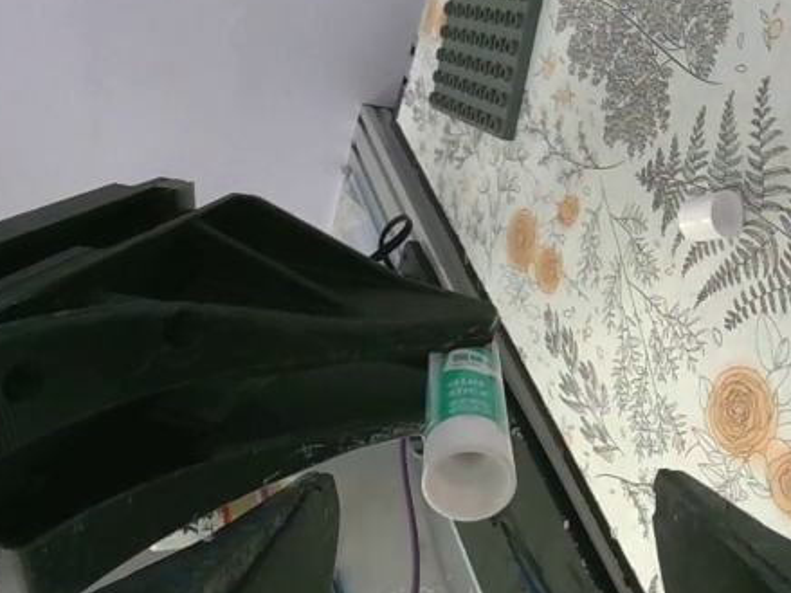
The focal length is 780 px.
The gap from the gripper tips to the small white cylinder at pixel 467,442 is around 1.4 centimetres.
